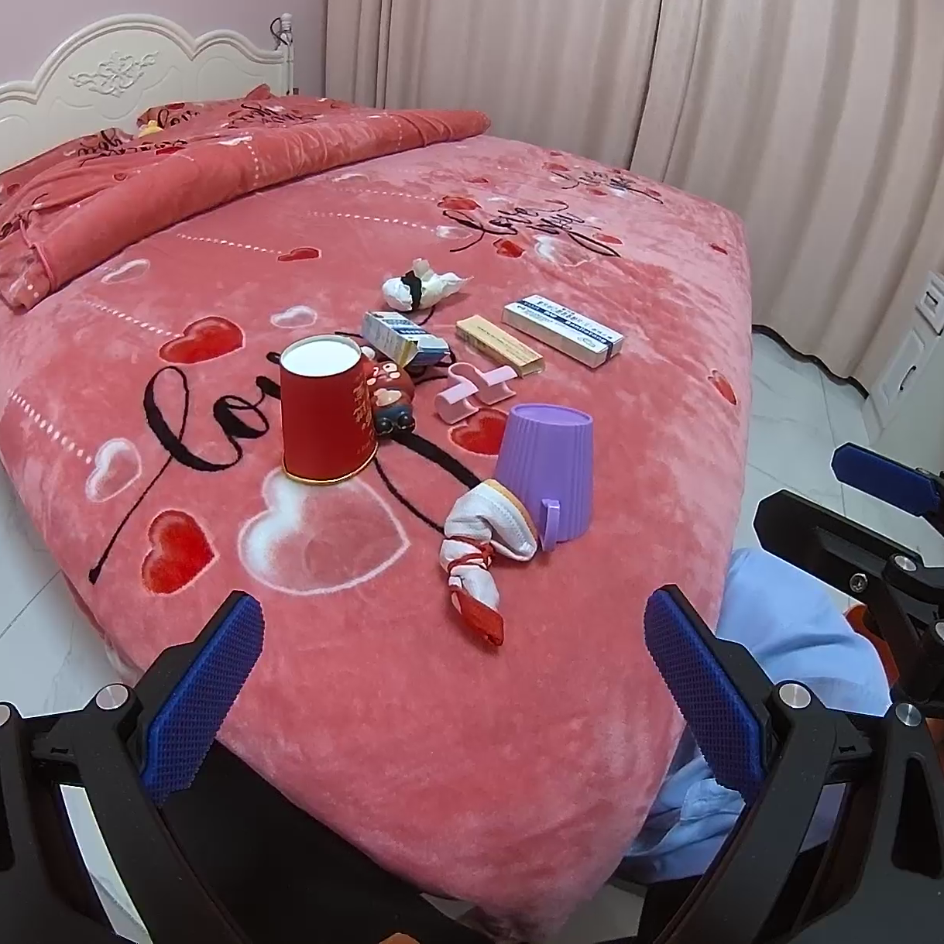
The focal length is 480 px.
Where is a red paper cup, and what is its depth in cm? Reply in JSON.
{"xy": [324, 418], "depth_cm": 28.2}
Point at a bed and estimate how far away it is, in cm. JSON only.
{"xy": [609, 711], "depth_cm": 22.7}
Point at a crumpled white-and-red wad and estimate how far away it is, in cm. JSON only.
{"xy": [482, 557], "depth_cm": 25.7}
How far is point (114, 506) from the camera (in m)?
0.285
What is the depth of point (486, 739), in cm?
20.8
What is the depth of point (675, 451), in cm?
37.2
